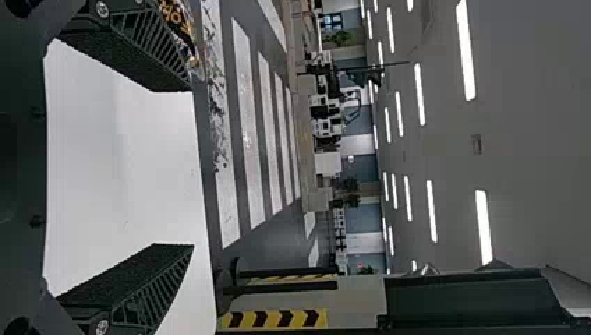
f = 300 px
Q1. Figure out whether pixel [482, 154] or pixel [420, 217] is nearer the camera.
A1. pixel [482, 154]

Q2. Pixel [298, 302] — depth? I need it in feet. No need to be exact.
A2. 8ft

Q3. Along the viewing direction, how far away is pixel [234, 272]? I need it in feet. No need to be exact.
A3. 8ft

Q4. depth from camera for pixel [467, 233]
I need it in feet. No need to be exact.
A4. 14ft

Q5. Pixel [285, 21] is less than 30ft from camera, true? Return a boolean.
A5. true

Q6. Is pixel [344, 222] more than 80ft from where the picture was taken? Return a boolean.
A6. false

